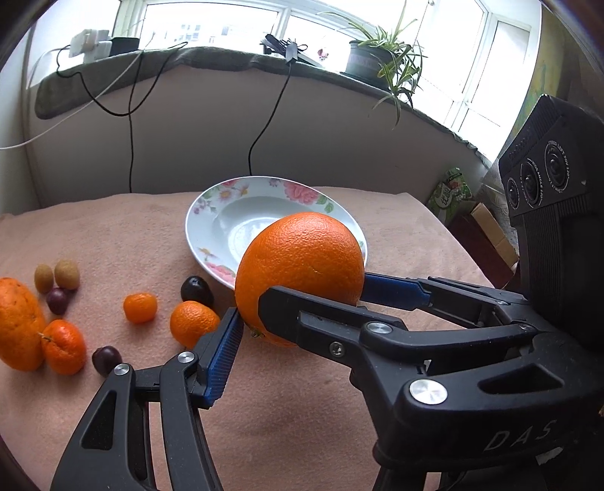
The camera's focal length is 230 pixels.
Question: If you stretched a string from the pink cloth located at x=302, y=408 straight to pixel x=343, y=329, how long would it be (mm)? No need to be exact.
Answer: 109

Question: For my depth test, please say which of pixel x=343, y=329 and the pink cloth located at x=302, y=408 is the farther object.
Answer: pink cloth located at x=302, y=408

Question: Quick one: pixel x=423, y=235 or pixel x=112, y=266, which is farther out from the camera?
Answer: pixel x=423, y=235

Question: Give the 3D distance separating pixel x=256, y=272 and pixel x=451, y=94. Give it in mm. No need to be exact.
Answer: 2152

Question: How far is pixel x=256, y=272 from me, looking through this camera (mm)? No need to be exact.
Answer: 98

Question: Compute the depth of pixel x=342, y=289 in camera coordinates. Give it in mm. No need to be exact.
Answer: 98

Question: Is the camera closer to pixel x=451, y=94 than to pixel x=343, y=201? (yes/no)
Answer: no

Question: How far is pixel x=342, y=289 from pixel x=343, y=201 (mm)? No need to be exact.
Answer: 273

